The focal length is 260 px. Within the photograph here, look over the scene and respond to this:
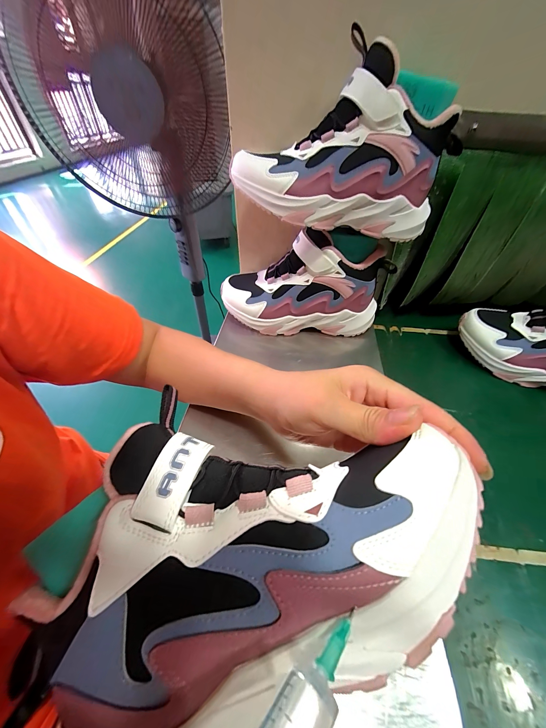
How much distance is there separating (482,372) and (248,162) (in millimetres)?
429

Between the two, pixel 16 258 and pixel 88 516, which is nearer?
pixel 88 516

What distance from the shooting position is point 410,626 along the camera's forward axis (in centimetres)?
10.1

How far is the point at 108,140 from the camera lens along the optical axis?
0.592 meters

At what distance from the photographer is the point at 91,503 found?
0.133 m

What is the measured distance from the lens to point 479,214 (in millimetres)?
338

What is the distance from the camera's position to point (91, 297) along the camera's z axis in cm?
23.3

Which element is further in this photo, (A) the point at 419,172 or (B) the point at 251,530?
(A) the point at 419,172

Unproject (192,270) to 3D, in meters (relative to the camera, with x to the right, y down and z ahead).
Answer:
(-0.291, -0.339, 0.949)

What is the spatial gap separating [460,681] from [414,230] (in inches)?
15.50

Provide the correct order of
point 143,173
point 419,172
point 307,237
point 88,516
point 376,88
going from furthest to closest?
point 143,173
point 307,237
point 419,172
point 376,88
point 88,516

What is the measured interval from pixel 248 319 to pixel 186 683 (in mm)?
339

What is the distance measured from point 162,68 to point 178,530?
823 mm

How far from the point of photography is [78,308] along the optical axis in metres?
0.217

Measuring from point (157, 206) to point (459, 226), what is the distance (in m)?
0.718

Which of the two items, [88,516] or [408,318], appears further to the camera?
[408,318]

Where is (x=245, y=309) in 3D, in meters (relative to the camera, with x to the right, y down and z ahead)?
(-0.039, -0.078, 0.377)

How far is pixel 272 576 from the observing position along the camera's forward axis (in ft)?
0.346

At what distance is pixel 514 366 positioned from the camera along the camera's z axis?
0.363 meters

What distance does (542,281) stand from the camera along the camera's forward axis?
399 millimetres

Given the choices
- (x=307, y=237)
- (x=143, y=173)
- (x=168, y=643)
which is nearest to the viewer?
(x=168, y=643)

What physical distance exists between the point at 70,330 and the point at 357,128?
0.320 metres

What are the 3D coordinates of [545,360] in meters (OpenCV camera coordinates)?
(0.359, -0.005, 0.344)
